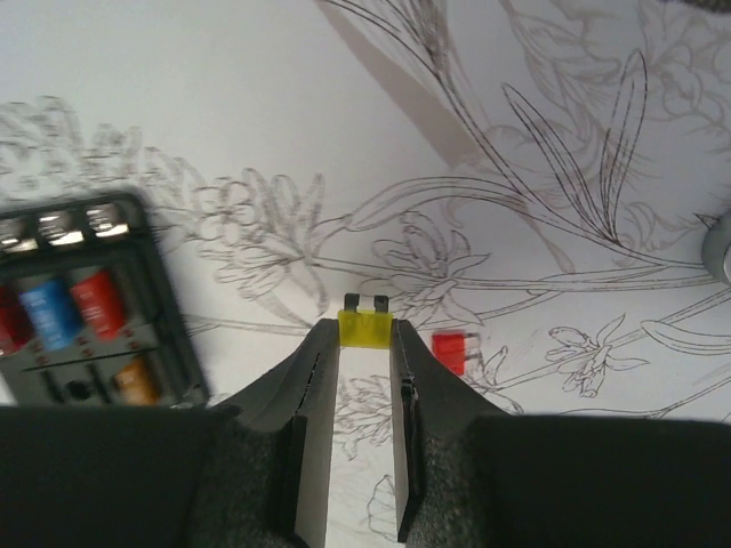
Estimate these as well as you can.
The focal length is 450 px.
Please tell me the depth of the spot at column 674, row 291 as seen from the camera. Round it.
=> 17 cm
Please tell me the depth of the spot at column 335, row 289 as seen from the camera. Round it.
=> 16 cm
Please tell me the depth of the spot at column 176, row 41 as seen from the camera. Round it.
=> 13 cm
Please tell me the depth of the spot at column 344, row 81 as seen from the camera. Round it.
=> 14 cm
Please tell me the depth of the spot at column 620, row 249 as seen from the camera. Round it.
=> 16 cm
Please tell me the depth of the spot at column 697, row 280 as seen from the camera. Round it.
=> 17 cm
